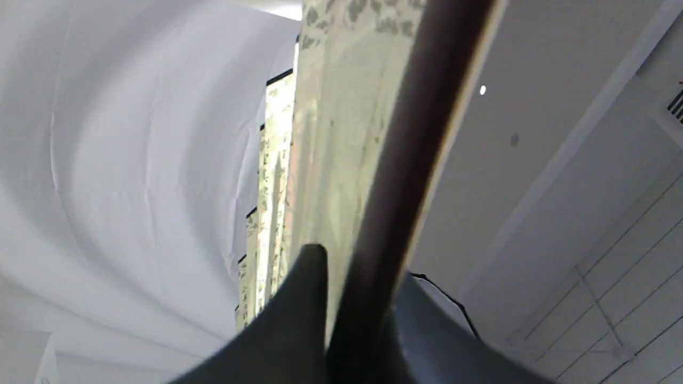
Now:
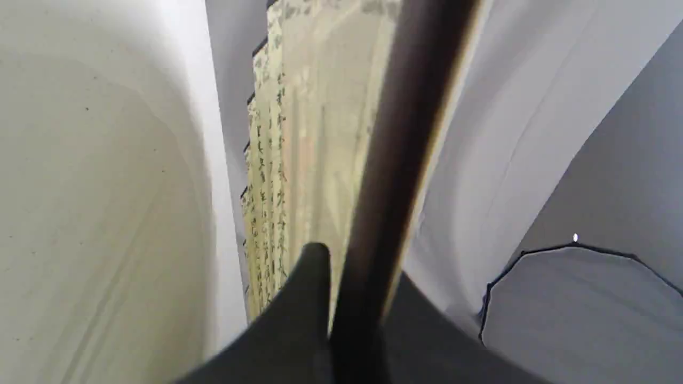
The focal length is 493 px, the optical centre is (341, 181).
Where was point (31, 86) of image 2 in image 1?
out of view
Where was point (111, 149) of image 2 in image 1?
out of view
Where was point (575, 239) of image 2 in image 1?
hidden
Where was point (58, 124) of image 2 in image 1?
out of view
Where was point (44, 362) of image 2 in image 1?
out of view
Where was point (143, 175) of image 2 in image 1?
out of view
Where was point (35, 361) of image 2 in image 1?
out of view
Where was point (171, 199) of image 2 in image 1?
out of view
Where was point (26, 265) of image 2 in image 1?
out of view
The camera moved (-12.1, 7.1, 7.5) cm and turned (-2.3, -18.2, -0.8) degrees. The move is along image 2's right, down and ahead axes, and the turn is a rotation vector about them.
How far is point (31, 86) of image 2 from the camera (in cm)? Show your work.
Same point in image 1: out of view, so can't triangulate
Depth ≈ 18.5 cm
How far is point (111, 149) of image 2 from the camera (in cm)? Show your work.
Same point in image 1: out of view, so can't triangulate
Depth ≈ 24.5 cm
